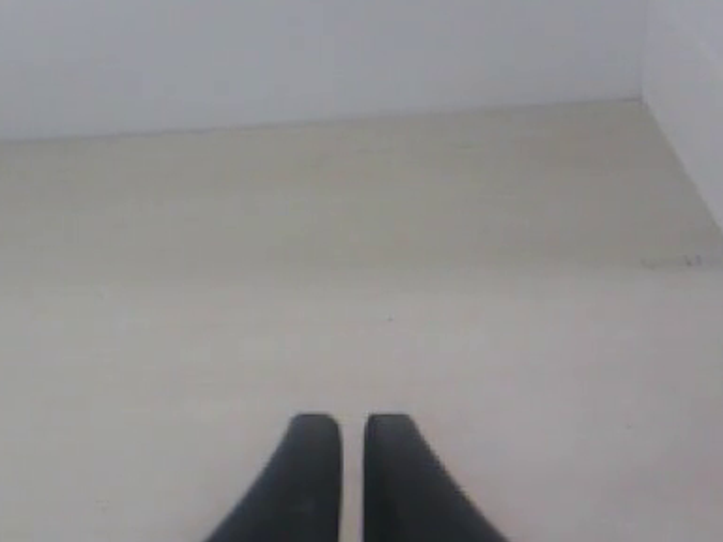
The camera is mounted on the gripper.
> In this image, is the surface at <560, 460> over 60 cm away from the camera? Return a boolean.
false
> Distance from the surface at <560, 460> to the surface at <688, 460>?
about 4.9 cm
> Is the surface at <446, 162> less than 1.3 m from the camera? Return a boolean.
true
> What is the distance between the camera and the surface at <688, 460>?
about 36.6 cm
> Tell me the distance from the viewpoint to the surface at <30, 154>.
about 68.6 cm
